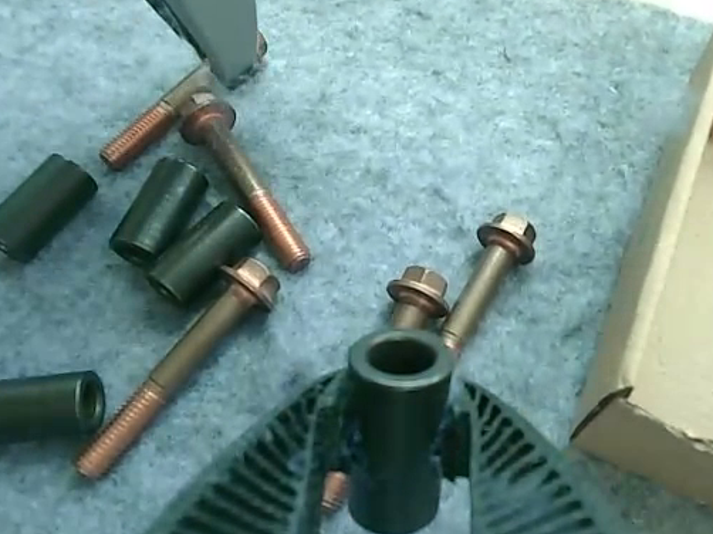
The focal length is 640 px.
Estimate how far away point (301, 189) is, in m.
0.229
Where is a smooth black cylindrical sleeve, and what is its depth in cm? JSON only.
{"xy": [171, 193], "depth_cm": 20.9}
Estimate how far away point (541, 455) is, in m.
0.101
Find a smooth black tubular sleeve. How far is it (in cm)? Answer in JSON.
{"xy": [51, 406], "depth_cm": 17.3}
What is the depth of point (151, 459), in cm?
18.2
